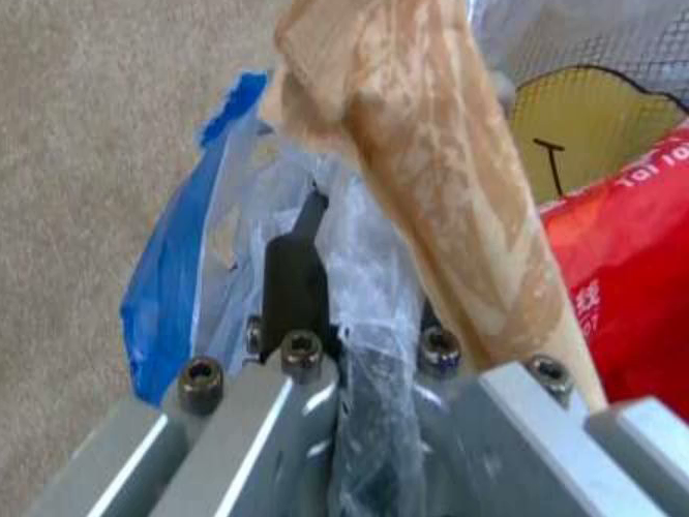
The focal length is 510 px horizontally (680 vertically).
> Say which is nearer to the lens: the spot at (53, 444) or the spot at (156, 70). Use a full sentence.
Of the two, the spot at (53, 444) and the spot at (156, 70), the one nearest the camera is the spot at (53, 444).
> Which object has the greater depth, the spot at (496, 427) or the spot at (153, 53)? Use a full sentence.
Depth comparison of the spot at (496, 427) and the spot at (153, 53): the farther is the spot at (153, 53).
> depth check: the spot at (120, 239) beyond the spot at (503, 407)? (yes/no)
Yes.
